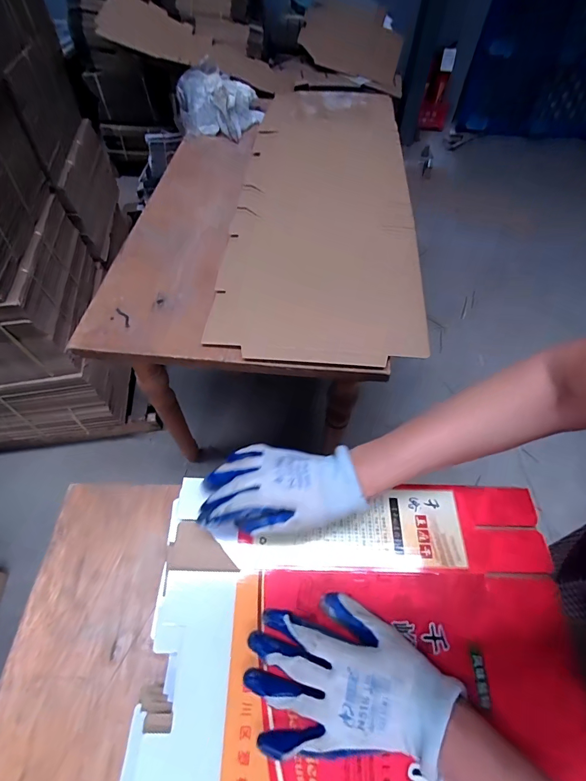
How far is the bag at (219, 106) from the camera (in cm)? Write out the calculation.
Opposite edges: (176, 114), (264, 114)
Real size ~ 27.2 cm
Size in pixels = 264 - 176 = 88 px
Focal length ~ 370 px
Distance = focal length * real size / size in pixels = 370 * 27.2 / 88 = 114.4 cm
